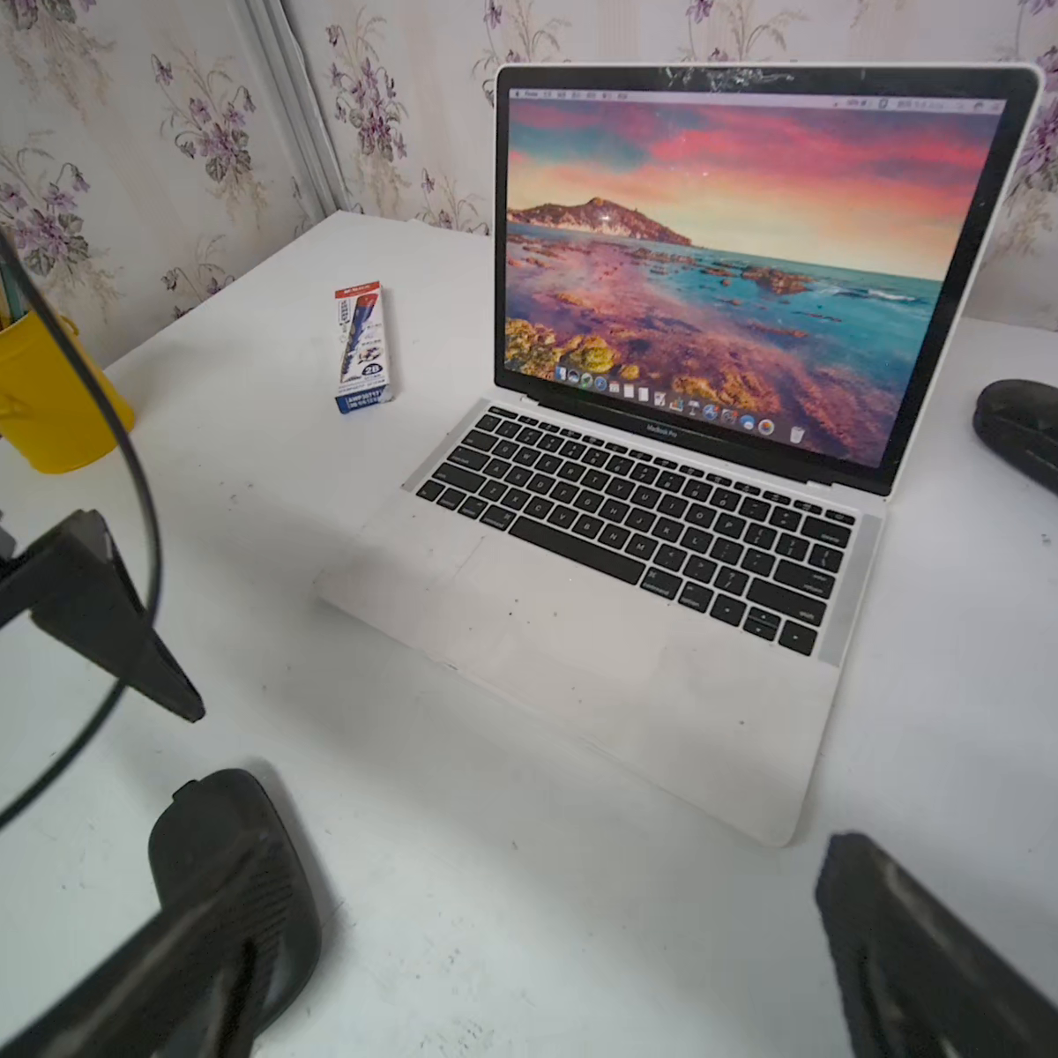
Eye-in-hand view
the laptop at <621, 548> est. width = 300 mm
the laptop at <621, 548> observed depth = 378 mm
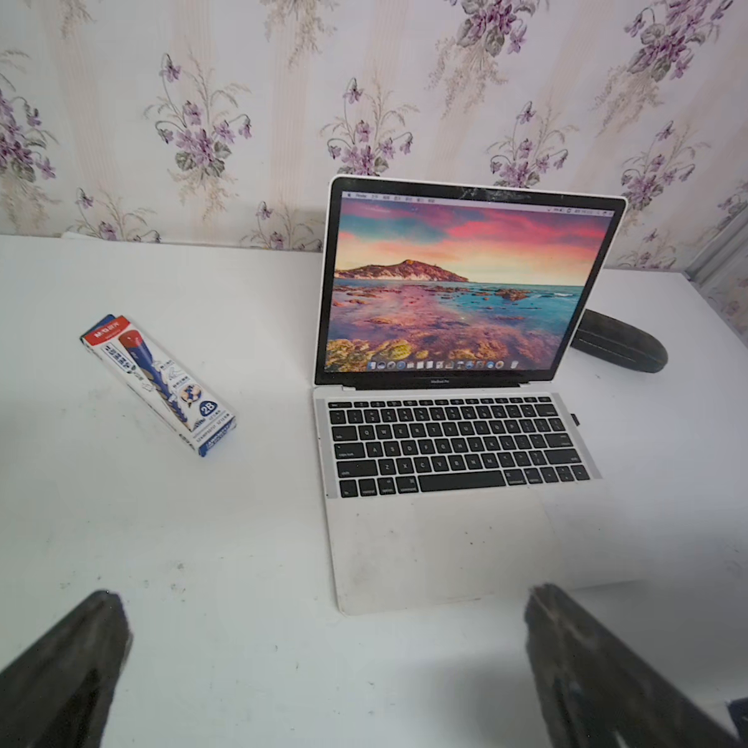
the pencil box at <171, 391> est. width = 51 mm
the laptop at <470, 502> observed depth = 414 mm
